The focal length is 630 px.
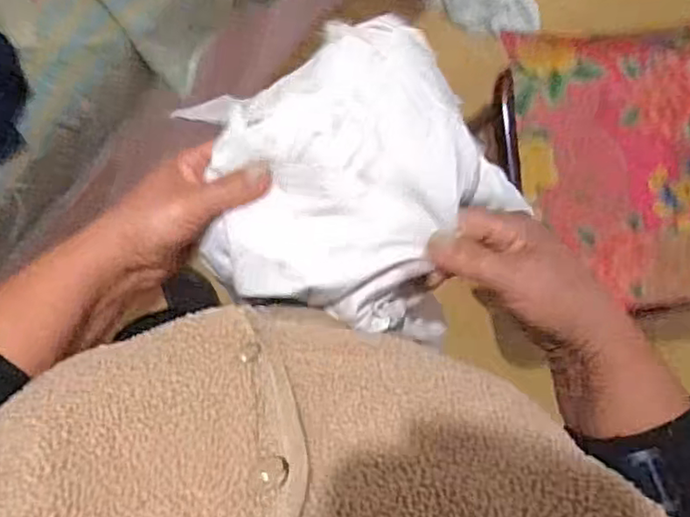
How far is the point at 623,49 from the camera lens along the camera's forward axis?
1121 millimetres

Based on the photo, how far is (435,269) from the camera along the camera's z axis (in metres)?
0.42

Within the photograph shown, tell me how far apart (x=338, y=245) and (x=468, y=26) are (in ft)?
4.34

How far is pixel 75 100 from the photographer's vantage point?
66.1cm

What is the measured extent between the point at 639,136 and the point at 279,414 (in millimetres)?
1028

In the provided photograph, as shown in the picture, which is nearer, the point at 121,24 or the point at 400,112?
the point at 400,112

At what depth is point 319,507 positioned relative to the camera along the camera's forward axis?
0.718 ft

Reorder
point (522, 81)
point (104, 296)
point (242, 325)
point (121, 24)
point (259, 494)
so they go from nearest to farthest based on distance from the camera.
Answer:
point (259, 494) < point (242, 325) < point (104, 296) < point (121, 24) < point (522, 81)

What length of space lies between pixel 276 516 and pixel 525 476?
0.332ft

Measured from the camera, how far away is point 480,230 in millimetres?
418

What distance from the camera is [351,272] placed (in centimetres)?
39.8

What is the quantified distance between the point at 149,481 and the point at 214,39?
66.0 centimetres

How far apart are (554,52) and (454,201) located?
0.81 m

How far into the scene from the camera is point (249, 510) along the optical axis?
0.674 ft

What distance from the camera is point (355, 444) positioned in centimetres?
25.1

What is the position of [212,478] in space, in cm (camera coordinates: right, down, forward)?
(-4.7, 7.7, 22.0)

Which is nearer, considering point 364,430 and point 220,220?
point 364,430

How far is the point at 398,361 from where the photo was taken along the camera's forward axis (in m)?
0.31

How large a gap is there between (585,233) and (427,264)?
28.07 inches

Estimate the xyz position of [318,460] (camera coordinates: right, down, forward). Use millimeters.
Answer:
(-11, 77, 240)

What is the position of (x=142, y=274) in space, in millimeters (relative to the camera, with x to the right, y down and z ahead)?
(-136, 11, 406)

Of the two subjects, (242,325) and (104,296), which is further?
(104,296)

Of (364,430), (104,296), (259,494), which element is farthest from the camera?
(104,296)
